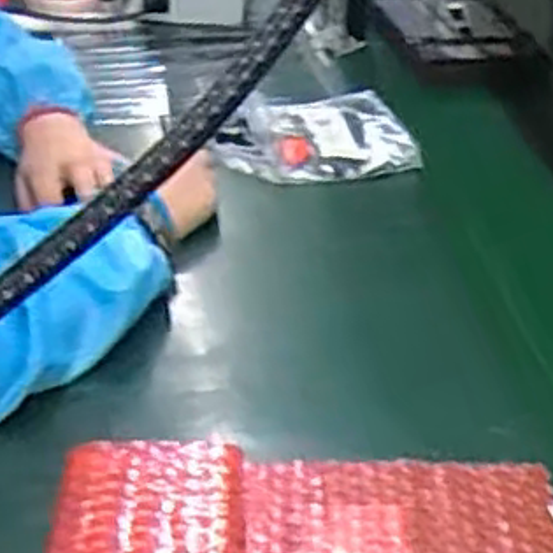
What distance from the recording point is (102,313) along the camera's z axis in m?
0.644

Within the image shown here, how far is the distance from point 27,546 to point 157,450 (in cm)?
8.0

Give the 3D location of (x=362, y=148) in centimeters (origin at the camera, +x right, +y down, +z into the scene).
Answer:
(7.3, -10.8, 87.2)

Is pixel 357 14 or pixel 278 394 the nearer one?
pixel 278 394

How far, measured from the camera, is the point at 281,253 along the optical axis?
799 mm

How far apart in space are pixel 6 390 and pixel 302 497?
0.177 m

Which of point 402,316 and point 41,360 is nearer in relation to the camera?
point 41,360

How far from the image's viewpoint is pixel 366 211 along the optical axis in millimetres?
830

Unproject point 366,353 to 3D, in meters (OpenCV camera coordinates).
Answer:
(0.065, 0.056, 0.751)

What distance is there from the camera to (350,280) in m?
0.786

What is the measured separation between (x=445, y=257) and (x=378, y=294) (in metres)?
0.058

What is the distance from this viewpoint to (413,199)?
2.741ft

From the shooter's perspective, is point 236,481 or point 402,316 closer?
point 236,481

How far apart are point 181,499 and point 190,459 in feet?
0.088

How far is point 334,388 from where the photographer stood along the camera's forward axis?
73.0cm

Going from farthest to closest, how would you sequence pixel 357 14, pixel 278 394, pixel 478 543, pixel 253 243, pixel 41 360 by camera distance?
1. pixel 357 14
2. pixel 253 243
3. pixel 278 394
4. pixel 41 360
5. pixel 478 543

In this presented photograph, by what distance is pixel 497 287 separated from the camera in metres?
0.762

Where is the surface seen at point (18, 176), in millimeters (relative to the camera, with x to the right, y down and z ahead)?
(-194, -76, 802)

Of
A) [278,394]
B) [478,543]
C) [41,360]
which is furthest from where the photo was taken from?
[278,394]

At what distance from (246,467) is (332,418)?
0.141m

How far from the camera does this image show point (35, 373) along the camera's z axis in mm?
610

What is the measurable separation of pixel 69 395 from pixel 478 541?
26.3cm

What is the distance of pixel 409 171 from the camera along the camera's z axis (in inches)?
33.89
